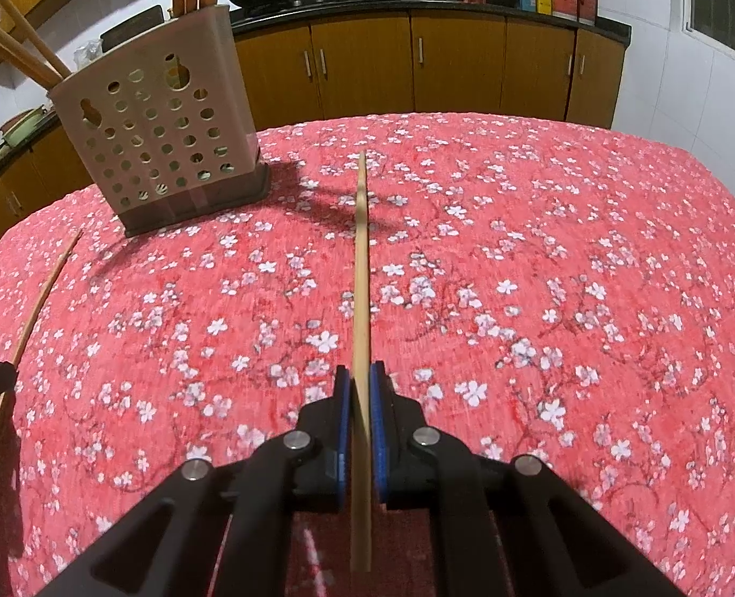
[INFO] the surface at <576, 153> camera range: 25.8 centimetres.
[INFO] the surface at <375, 144> camera range: 26.8 centimetres.
[INFO] the surface at <544, 213> camera range: 19.5 centimetres.
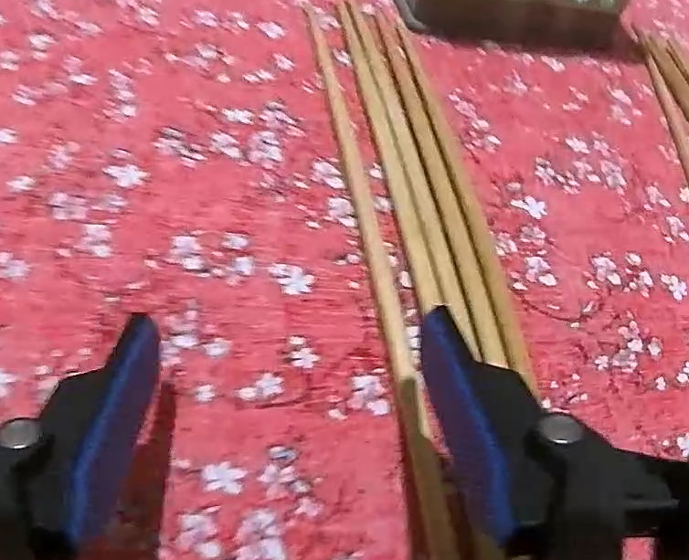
[INFO] the surface at <466, 86> camera range: 24.0 centimetres.
[INFO] the surface at <111, 2> camera range: 23.6 centimetres.
[INFO] the surface at <31, 209> camera range: 16.8 centimetres.
